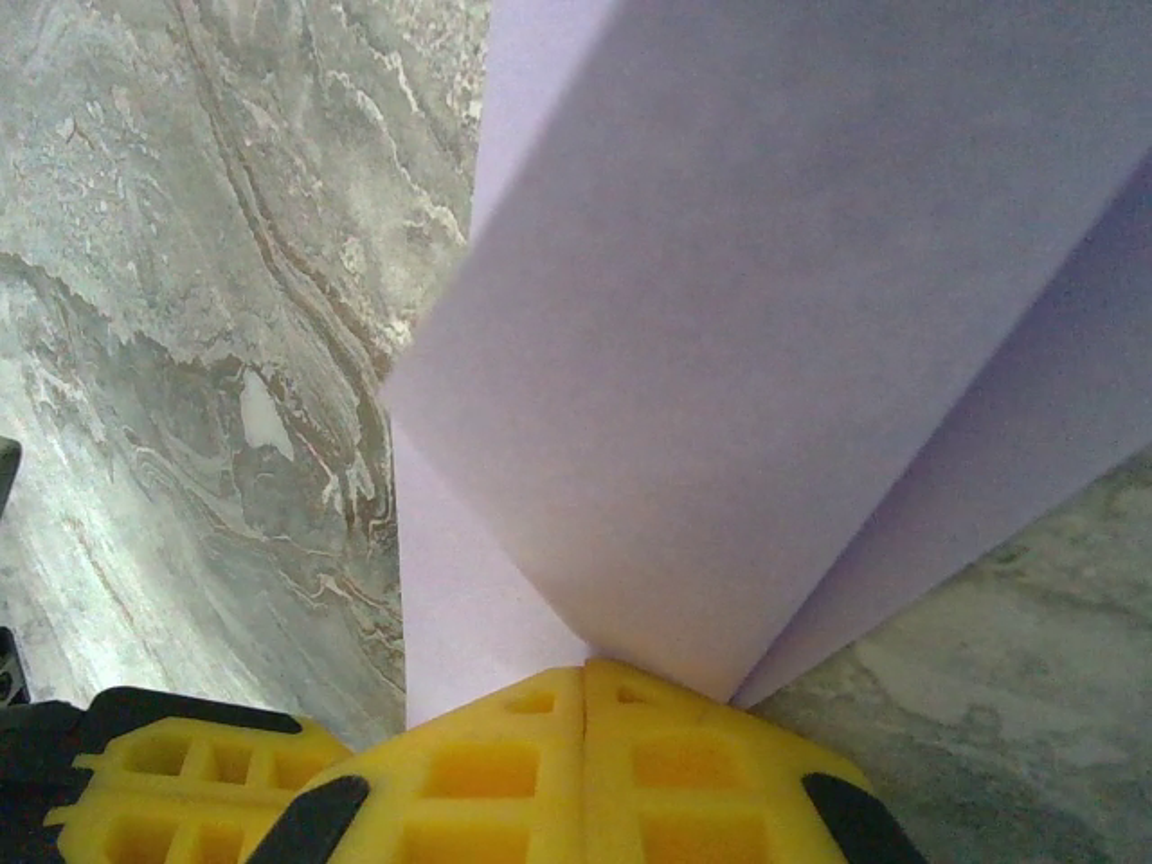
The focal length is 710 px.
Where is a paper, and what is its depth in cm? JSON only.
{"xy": [778, 220], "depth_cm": 6.2}
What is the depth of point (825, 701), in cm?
7.2
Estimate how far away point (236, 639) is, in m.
0.194
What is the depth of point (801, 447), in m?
0.066
